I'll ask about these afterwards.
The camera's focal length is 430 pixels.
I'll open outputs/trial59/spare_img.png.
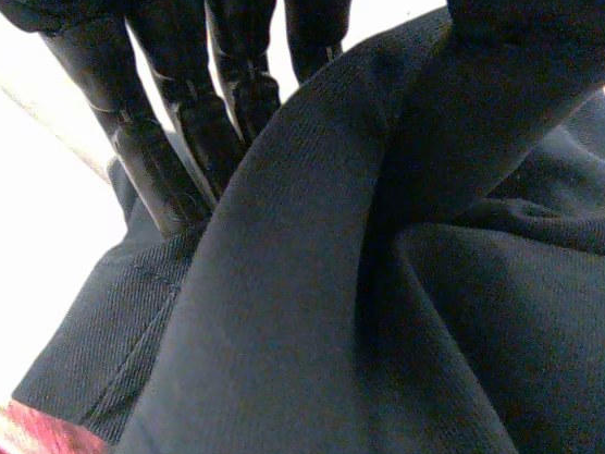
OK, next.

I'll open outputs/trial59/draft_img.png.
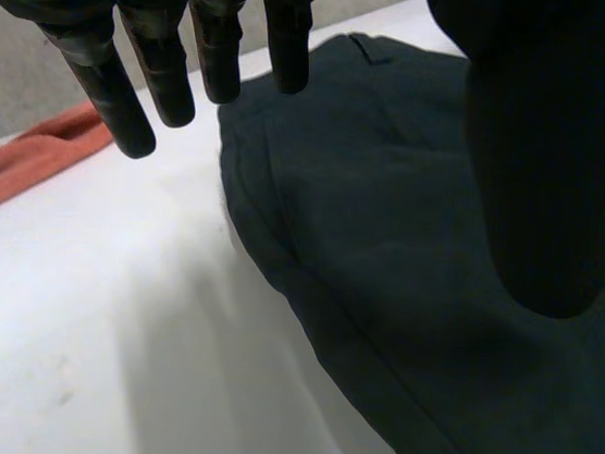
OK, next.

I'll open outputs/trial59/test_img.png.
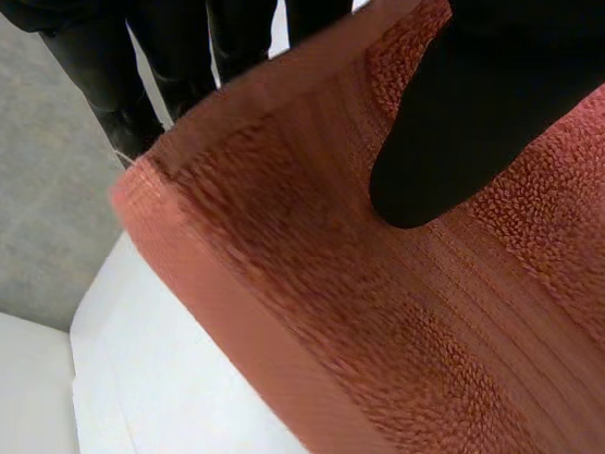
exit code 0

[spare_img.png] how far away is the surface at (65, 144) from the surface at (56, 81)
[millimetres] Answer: approx 64 mm
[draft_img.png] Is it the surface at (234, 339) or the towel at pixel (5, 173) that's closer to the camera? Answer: The surface at (234, 339) is closer.
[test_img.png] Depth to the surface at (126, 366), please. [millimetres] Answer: It's roughly 425 mm from the lens.
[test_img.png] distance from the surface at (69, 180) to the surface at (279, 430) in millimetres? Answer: Roughly 529 mm.
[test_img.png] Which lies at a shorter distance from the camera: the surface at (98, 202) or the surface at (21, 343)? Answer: The surface at (21, 343) is closest.
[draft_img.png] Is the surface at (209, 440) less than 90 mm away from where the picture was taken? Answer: no
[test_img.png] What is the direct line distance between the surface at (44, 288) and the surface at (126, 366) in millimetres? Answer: 298 mm
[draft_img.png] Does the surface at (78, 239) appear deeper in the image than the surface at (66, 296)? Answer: yes
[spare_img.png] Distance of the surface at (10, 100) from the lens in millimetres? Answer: The surface at (10, 100) sits about 433 mm away.
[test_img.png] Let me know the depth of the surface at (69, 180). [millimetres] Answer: The surface at (69, 180) sits about 615 mm away.
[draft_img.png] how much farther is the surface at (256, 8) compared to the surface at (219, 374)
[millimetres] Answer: Around 549 mm, I think.
